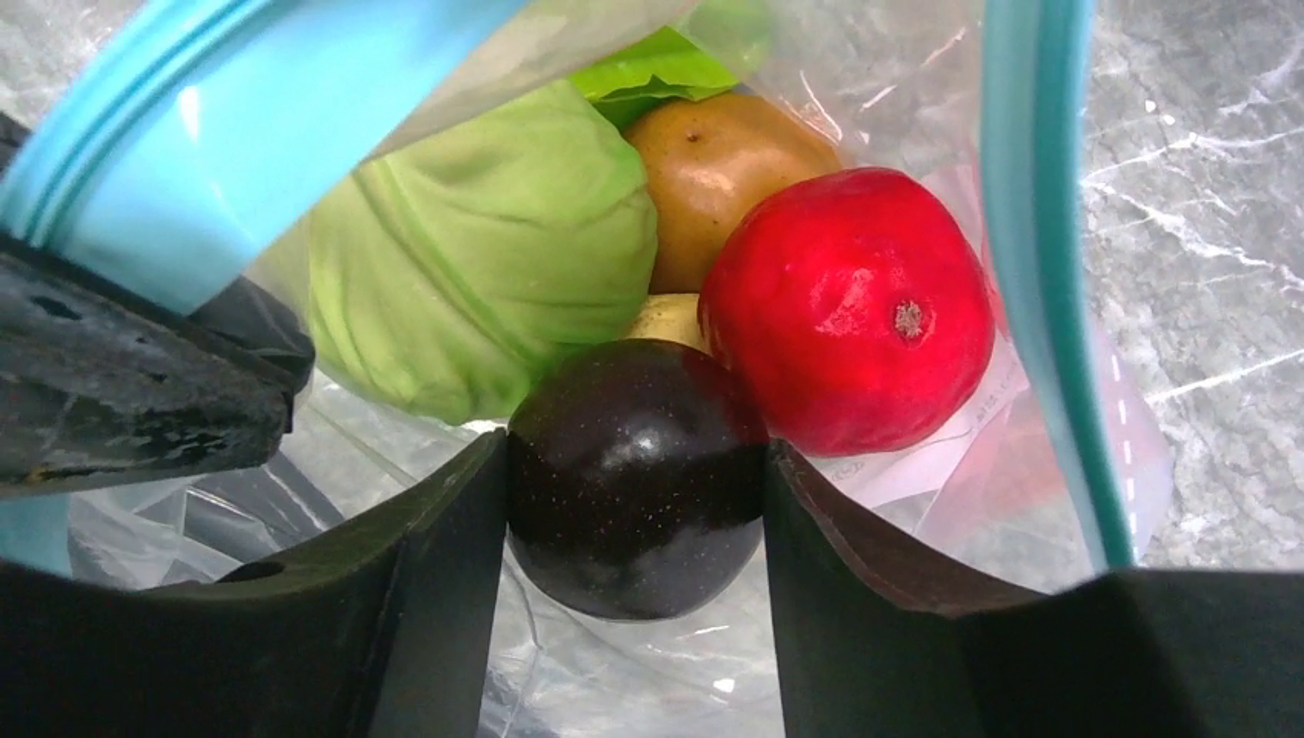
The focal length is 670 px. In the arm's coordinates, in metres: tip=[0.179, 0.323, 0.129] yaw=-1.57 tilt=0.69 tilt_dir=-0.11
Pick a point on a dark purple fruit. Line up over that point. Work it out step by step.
Dark purple fruit: at (635, 463)
Where the gripper would land: (638, 449)
Error right in the image ≈ -0.001 m
Error up in the image ≈ 0.004 m
Image right, in the arm's axes = (cos(yaw), sin(yaw)) = (cos(-1.57), sin(-1.57)) = (0.001, -1.000)
Image up, in the arm's axes = (-sin(yaw), cos(yaw)) = (1.000, 0.001)
Move = error right * image right + error up * image up = -0.001 * (0.001, -1.000) + 0.004 * (1.000, 0.001) = (0.004, 0.001) m
New position = tip + move = (0.179, 0.323) + (0.004, 0.001) = (0.183, 0.324) m
Length of the move = sqrt(0.004^2 + 0.001^2) = 0.004 m
Lined up already (within 0.02 m)? 0.004 < 0.02, so yes
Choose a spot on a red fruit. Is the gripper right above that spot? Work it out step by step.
Red fruit: at (848, 308)
Where the gripper would land: (638, 449)
Error right in the image ≈ 0.044 m
Error up in the image ≈ 0.032 m
Image right, in the arm's axes = (cos(yaw), sin(yaw)) = (cos(-1.57), sin(-1.57)) = (0.001, -1.000)
Image up, in the arm's axes = (-sin(yaw), cos(yaw)) = (1.000, 0.001)
Move = error right * image right + error up * image up = 0.044 * (0.001, -1.000) + 0.032 * (1.000, 0.001) = (0.032, -0.044) m
New position = tip + move = (0.179, 0.323) + (0.032, -0.044) = (0.211, 0.279) m
Length of the move = sqrt(0.032^2 + (-0.044)^2) = 0.054 m
Lined up (within 0.02 m)? 0.054 >= 0.02, so no
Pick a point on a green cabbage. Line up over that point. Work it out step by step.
Green cabbage: at (477, 262)
Where the gripper would land: (638, 449)
Error right in the image ≈ -0.034 m
Error up in the image ≈ 0.041 m
Image right, in the arm's axes = (cos(yaw), sin(yaw)) = (cos(-1.57), sin(-1.57)) = (0.001, -1.000)
Image up, in the arm's axes = (-sin(yaw), cos(yaw)) = (1.000, 0.001)
Move = error right * image right + error up * image up = -0.034 * (0.001, -1.000) + 0.041 * (1.000, 0.001) = (0.041, 0.034) m
New position = tip + move = (0.179, 0.323) + (0.041, 0.034) = (0.220, 0.357) m
Length of the move = sqrt(0.041^2 + 0.034^2) = 0.053 m
Lined up already (within 0.02 m)? 0.053 >= 0.02, so no
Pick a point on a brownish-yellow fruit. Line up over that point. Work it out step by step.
Brownish-yellow fruit: at (723, 154)
Where the gripper would land: (638, 449)
Error right in the image ≈ 0.027 m
Error up in the image ≈ 0.070 m
Image right, in the arm's axes = (cos(yaw), sin(yaw)) = (cos(-1.57), sin(-1.57)) = (0.001, -1.000)
Image up, in the arm's axes = (-sin(yaw), cos(yaw)) = (1.000, 0.001)
Move = error right * image right + error up * image up = 0.027 * (0.001, -1.000) + 0.070 * (1.000, 0.001) = (0.070, -0.027) m
New position = tip + move = (0.179, 0.323) + (0.070, -0.027) = (0.249, 0.296) m
Length of the move = sqrt(0.070^2 + (-0.027)^2) = 0.075 m
Lined up already (within 0.02 m)? 0.075 >= 0.02, so no
